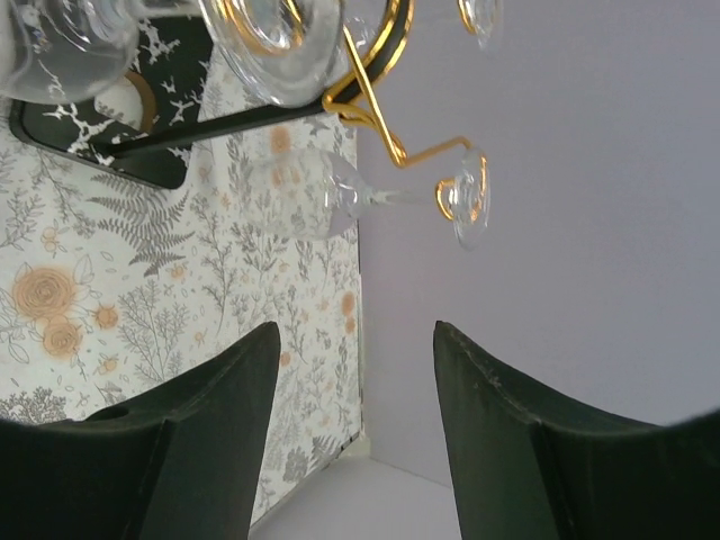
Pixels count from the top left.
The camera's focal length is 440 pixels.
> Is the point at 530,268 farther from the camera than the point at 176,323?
yes
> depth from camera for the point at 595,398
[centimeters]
approximately 62 cm
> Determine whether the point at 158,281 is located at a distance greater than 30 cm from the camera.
yes
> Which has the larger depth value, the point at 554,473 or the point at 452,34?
the point at 452,34
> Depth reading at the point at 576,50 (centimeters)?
approximately 54 cm
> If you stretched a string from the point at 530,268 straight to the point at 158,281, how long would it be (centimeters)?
approximately 48 cm
